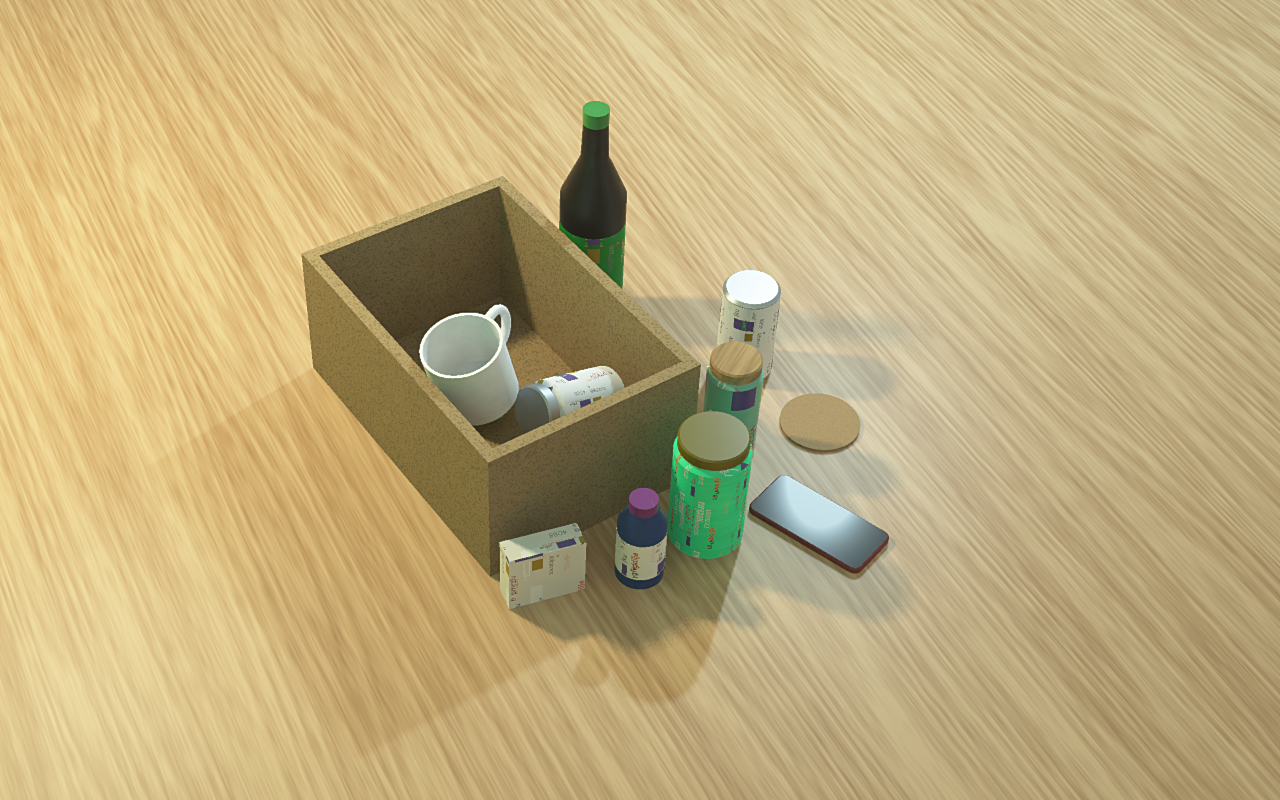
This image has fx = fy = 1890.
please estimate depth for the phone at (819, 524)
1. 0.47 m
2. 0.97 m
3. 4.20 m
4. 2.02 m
4
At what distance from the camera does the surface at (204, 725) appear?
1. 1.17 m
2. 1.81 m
2
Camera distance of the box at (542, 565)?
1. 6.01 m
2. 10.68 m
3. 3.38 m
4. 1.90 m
4
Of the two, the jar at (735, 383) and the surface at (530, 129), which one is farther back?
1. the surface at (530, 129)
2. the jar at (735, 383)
1
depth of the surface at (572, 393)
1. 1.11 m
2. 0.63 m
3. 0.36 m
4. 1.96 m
4
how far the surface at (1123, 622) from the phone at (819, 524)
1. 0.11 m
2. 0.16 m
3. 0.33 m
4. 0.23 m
3
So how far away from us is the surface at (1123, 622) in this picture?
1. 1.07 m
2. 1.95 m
2
